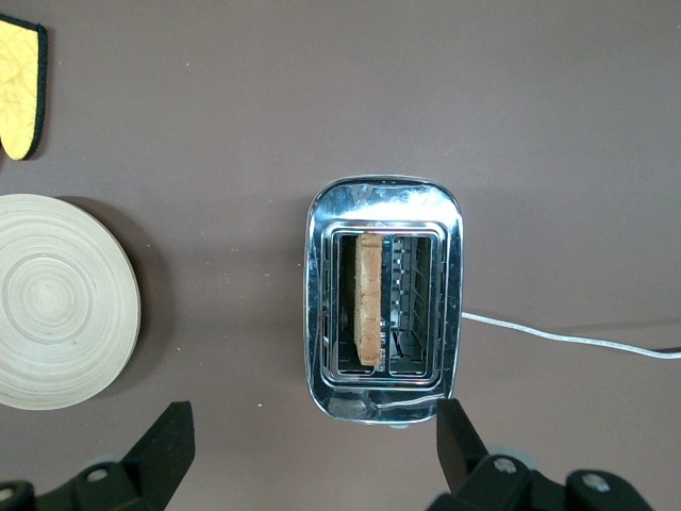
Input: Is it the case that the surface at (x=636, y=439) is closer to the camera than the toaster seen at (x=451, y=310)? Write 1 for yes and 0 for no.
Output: 0
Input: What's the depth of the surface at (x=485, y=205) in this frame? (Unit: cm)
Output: Its depth is about 56.3 cm.
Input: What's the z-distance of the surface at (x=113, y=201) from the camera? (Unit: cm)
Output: 58.3 cm or so.
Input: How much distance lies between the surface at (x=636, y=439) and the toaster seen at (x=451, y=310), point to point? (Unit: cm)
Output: 42.6 cm
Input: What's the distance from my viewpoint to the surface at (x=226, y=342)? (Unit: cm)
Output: 59.9 cm or so.
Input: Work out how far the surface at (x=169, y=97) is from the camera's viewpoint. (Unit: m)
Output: Its depth is about 0.563 m.
